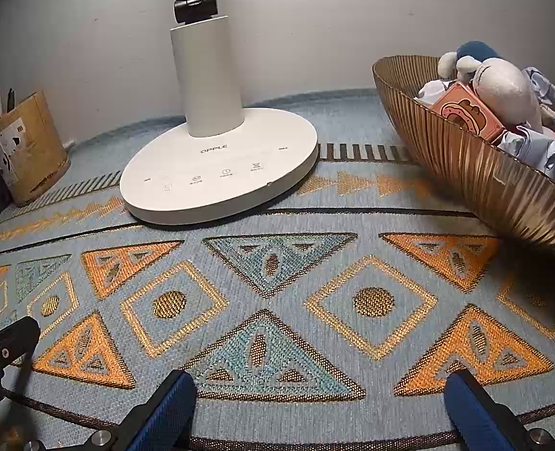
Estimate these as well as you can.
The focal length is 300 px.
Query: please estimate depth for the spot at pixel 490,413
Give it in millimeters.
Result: 55mm.
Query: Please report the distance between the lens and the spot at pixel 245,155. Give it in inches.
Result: 8.1in.
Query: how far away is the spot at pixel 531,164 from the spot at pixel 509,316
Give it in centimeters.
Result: 7.7cm.
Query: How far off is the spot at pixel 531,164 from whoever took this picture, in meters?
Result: 0.095m.
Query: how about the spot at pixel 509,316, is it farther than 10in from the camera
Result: No.
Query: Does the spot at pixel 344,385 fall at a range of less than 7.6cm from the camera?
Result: No.
